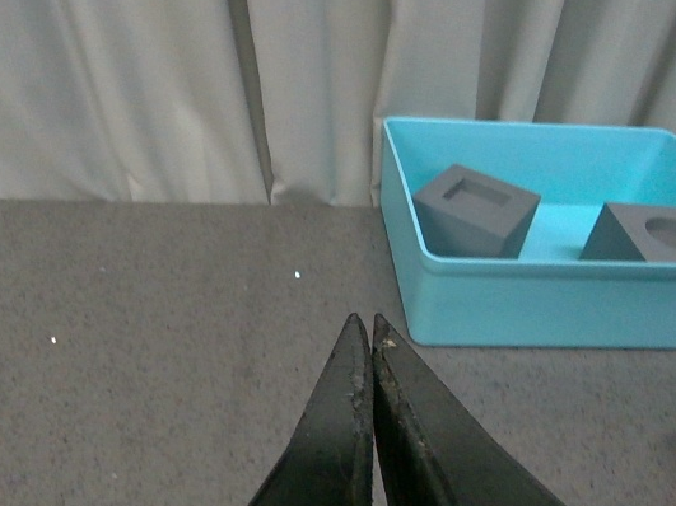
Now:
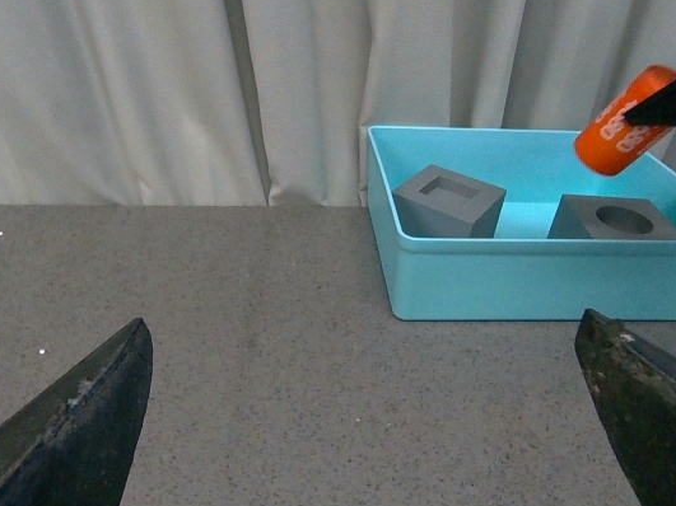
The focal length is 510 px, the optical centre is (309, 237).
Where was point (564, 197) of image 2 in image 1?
[607, 206]
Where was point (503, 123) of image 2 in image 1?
[536, 114]
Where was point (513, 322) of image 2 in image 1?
[547, 349]
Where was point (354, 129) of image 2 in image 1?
[367, 119]
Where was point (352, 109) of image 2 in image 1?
[365, 99]
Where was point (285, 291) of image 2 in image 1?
[288, 307]
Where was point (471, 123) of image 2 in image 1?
[500, 113]
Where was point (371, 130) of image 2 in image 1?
[387, 122]
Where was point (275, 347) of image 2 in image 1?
[276, 377]
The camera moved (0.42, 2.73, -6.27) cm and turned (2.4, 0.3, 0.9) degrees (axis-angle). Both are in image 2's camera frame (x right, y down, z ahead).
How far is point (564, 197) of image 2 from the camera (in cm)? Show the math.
In image 1: (607, 206)
Lens distortion: small
Without the rotation = (607, 206) rotated by (-2.4, -0.3, -0.9) degrees = (603, 223)
Shift in x = 603 - 564 = 39 px
Pixels from centre = 603 - 309 = 294 px
Depth = (focal length * move right - pixels from centre * move ahead) / shift = (510 * 0.42 - 294 * (-6.27)) / 39 = (214.2 - (-1843.38)) / 39 = 2057.58 / 39 = 52.8 cm
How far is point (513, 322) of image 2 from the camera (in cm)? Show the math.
In image 1: (547, 349)
Lens distortion: small
Without the rotation = (547, 349) rotated by (-2.4, -0.3, -0.9) degrees = (548, 368)
Shift in y = 368 - 322 = 46 px
Pixels from centre = 368 - 237 = 131 px
Depth = (focal length * move down - pixels from centre * move ahead) / shift = (510 * 2.73 - 131 * (-6.27)) / 46 = (1392.3 - (-821.37)) / 46 = 2213.67 / 46 = 48.1 cm
